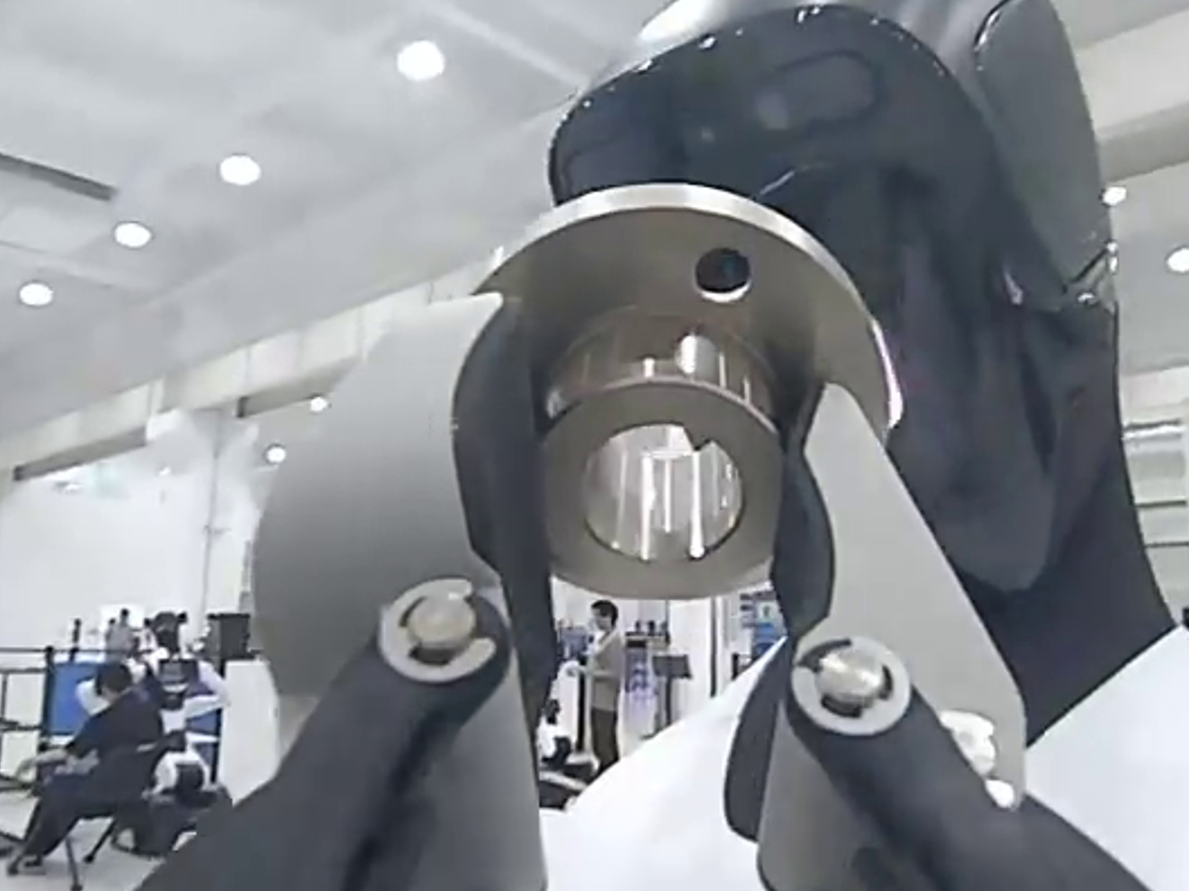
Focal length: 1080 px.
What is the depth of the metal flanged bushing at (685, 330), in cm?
13.8
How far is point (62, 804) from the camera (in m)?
5.090
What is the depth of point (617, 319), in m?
0.137
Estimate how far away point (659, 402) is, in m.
0.131
